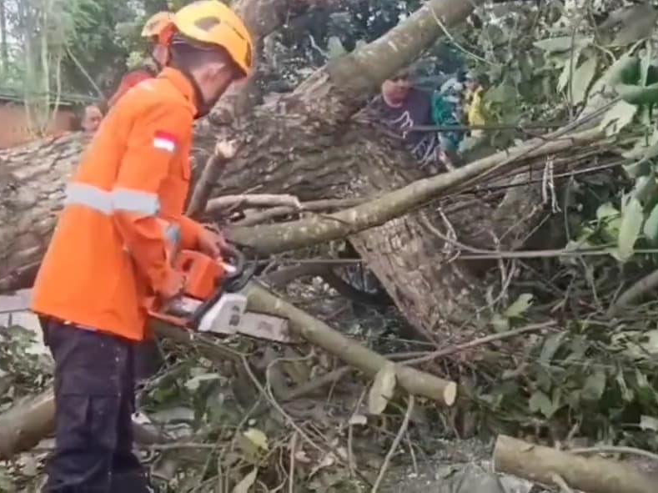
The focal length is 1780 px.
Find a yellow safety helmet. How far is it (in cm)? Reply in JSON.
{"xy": [218, 30], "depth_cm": 481.4}
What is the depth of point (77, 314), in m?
4.77
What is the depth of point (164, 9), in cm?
483.8
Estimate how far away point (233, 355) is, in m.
5.31
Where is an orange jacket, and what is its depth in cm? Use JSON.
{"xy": [123, 213], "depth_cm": 465.4}
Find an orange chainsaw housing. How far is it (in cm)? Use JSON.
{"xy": [193, 289], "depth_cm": 485.3}
